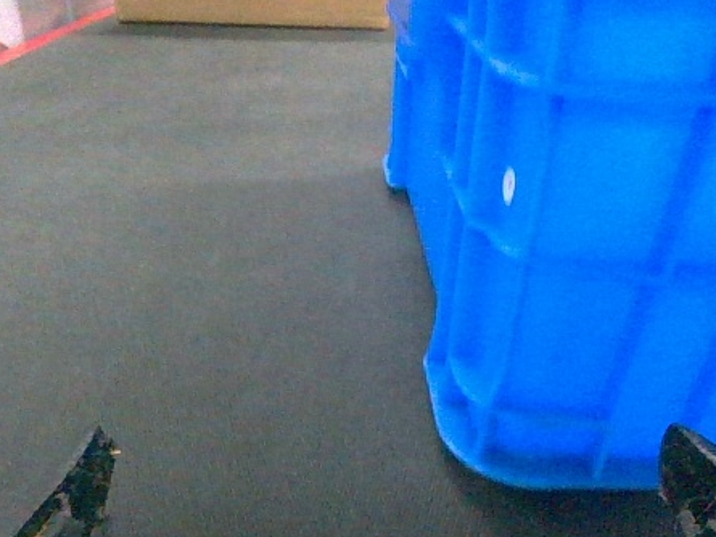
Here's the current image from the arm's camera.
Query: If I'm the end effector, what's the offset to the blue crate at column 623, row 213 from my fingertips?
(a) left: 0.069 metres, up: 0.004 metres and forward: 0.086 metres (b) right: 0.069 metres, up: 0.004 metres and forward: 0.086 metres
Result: (b)
